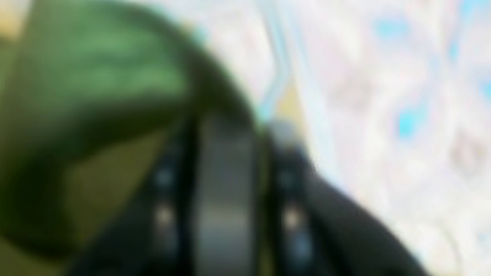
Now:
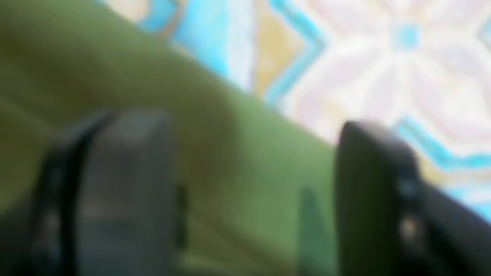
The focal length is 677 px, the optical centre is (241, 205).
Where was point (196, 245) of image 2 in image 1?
out of view
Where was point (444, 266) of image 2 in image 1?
on the gripper
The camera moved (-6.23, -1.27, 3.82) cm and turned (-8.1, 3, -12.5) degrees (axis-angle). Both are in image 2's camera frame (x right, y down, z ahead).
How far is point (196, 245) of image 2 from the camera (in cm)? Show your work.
In image 1: out of view, so can't triangulate
Depth by eye ~ 16.1 cm
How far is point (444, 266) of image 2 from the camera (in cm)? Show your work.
In image 1: it moves with the camera, so can't triangulate
Depth by eye ~ 8.2 cm
